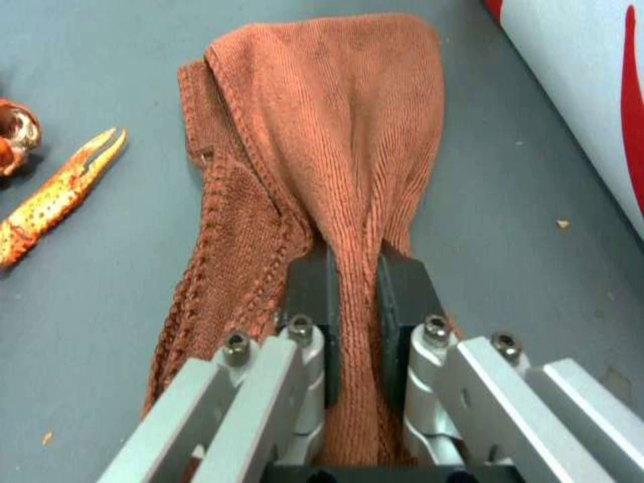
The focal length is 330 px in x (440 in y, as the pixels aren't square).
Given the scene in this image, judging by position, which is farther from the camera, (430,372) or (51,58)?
(51,58)

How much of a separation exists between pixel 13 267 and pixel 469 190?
0.744 feet

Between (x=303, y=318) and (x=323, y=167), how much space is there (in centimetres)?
5.6

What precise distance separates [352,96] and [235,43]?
0.208 feet

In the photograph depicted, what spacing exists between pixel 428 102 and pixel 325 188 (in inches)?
2.53

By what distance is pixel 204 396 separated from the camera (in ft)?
0.237

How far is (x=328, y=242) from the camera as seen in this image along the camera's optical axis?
4.69 inches

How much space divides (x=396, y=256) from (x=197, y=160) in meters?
0.106

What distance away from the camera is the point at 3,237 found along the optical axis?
15.6 cm

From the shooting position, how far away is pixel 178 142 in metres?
0.180

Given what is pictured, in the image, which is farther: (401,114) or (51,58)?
(51,58)

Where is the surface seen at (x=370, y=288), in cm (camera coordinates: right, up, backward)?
(1.6, -1.2, -11.2)

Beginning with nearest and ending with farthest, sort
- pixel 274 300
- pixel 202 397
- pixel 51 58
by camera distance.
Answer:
pixel 202 397 < pixel 274 300 < pixel 51 58

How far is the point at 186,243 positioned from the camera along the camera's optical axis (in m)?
0.158

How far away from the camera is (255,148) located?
0.151 m

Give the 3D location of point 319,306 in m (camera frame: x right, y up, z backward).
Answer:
(-0.001, -0.014, -0.095)

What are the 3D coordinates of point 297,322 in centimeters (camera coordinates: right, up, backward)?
(-0.7, -1.6, -8.9)

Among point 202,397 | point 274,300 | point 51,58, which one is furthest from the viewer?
point 51,58

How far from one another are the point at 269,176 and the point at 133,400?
0.091 meters

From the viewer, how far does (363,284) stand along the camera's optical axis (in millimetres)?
112

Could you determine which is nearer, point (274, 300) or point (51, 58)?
point (274, 300)

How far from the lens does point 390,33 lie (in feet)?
0.556

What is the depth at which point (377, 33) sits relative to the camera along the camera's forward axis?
169 mm
